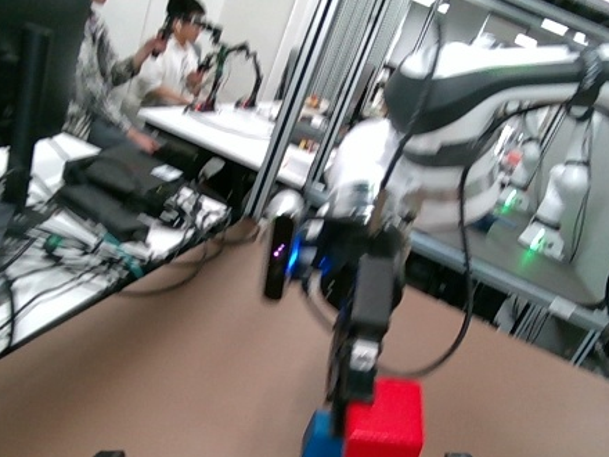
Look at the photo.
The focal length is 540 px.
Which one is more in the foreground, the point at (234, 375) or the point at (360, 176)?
The point at (360, 176).

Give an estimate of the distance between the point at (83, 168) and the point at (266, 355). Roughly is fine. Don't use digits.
Six hundred twelve millimetres.

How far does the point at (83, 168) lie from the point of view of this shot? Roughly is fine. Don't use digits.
One thousand one hundred seventy millimetres.

